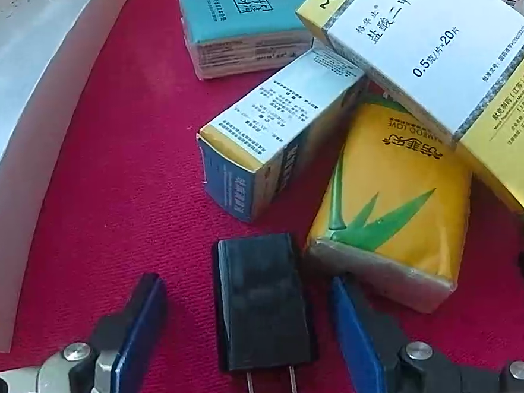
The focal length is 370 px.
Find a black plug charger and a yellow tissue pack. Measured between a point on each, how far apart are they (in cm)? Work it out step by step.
Black plug charger: pixel (261, 299), depth ≈ 10.3 cm
Yellow tissue pack: pixel (395, 210), depth ≈ 11.0 cm
Gap in the image plane ≈ 5.0 cm
Depth gap = 11.0 - 10.3 = 0.7 cm
Total distance = sqrt(gap in the image plane^2 + depth gap^2) = sqrt(5.0^2 + 0.7^2) = 5.0 cm
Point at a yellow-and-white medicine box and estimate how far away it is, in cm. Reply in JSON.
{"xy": [448, 62], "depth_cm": 10.6}
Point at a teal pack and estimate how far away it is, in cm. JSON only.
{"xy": [246, 26], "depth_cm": 16.5}
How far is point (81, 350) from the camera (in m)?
0.077
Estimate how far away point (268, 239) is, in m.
0.115
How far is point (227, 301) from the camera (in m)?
0.103
